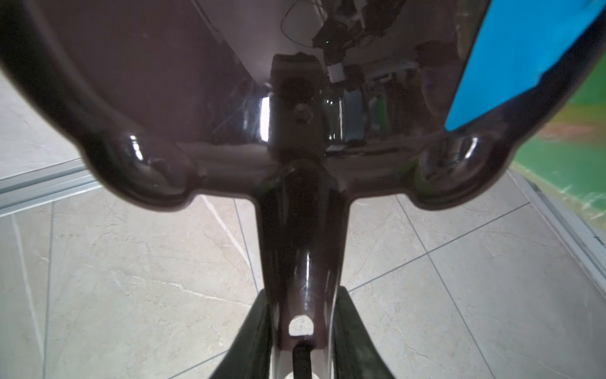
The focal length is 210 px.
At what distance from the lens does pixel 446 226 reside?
343 mm

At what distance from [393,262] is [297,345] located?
0.983ft

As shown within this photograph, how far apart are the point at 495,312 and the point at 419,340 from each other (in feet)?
0.40

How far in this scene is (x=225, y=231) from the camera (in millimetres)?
322

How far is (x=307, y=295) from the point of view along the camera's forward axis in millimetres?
72

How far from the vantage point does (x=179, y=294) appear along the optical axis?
287mm

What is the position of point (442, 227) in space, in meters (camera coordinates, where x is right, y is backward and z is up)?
(0.225, -0.343, -0.071)

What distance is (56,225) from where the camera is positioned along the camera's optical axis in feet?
1.02

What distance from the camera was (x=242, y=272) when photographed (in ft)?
0.99

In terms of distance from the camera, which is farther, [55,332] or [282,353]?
[55,332]

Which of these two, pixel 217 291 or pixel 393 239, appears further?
pixel 393 239

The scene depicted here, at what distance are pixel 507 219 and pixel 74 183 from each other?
695mm

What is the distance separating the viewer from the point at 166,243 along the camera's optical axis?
0.31 meters

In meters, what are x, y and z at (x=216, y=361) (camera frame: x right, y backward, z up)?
(-0.108, -0.263, -0.210)

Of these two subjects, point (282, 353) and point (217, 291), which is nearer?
point (282, 353)

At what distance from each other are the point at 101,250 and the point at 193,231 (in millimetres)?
125

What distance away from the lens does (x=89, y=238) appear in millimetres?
306
